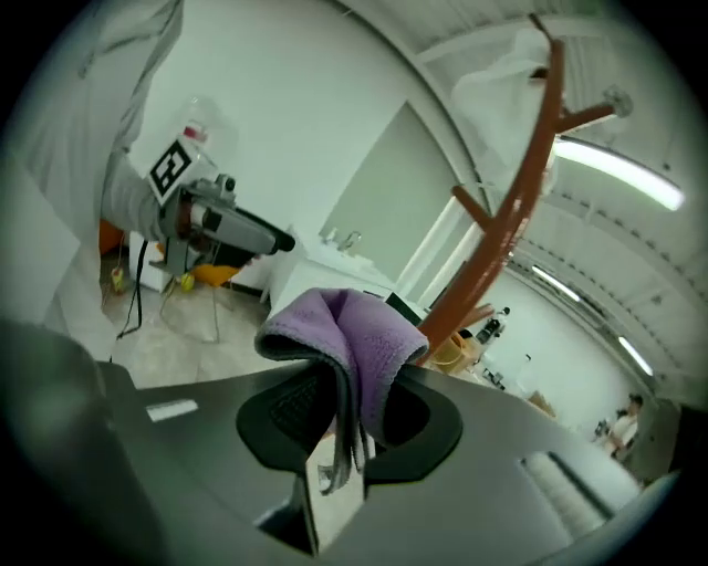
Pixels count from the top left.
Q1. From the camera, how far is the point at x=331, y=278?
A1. 1.17m

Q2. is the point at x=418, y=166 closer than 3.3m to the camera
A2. Yes

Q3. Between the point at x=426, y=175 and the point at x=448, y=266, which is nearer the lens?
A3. The point at x=426, y=175

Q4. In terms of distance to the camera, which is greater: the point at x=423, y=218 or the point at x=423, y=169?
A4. The point at x=423, y=218

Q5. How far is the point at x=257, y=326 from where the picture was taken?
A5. 1.18m

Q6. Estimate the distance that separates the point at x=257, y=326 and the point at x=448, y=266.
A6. 3.16m

